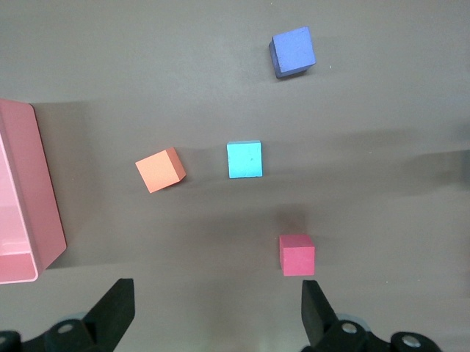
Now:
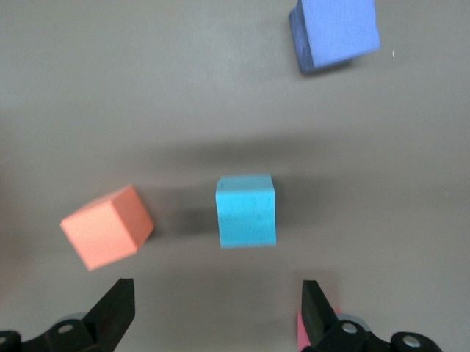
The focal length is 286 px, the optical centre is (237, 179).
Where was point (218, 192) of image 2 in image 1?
[228, 144]
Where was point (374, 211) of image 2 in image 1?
[325, 164]
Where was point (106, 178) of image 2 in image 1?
[157, 142]
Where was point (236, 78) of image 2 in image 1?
[239, 81]
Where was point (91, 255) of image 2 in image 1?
[152, 183]
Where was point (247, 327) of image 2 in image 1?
[245, 247]
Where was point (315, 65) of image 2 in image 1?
[282, 73]
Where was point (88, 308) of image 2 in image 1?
[139, 233]
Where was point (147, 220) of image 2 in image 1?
[182, 169]
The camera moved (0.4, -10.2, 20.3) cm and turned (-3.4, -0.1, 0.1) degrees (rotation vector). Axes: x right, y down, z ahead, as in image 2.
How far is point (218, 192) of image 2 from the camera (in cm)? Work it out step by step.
In image 1: (228, 144)
Lens distortion: small
Without the rotation = (228, 144) rotated by (3.4, 0.1, -0.1) degrees = (228, 127)
Disparity in y = 127 - 192 = -65 px
Pixels from centre = 127 - 179 = -52 px
Depth = (focal length · move down - pixels from centre · move ahead) / disparity = (286 · (-10.2) - (-52) · 20.3) / (-65) = (-2917.2 - (-1055.6)) / (-65) = -1861.6 / (-65) = 28.6 cm
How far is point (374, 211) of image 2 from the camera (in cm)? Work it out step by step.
In image 1: (325, 164)
Lens distortion: small
Without the rotation = (325, 164) rotated by (3.4, 0.1, -0.1) degrees = (326, 147)
Disparity in y = 147 - 211 = -64 px
Pixels from centre = 147 - 179 = -32 px
Depth = (focal length · move down - pixels from centre · move ahead) / disparity = (286 · (-10.2) - (-32) · 20.3) / (-64) = (-2917.2 - (-649.6)) / (-64) = -2267.6 / (-64) = 35.4 cm
